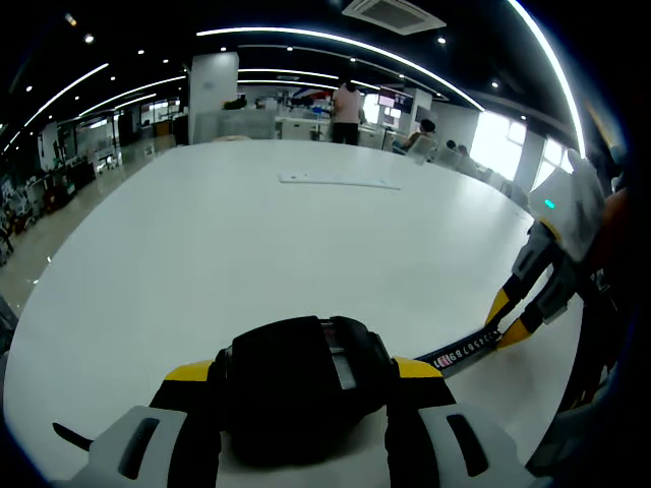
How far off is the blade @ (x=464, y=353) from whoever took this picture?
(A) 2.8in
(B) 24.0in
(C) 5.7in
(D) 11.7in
C
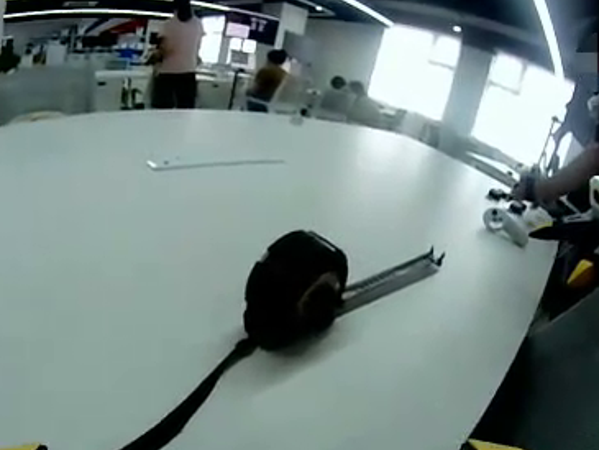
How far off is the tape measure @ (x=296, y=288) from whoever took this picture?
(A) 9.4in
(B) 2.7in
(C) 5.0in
A
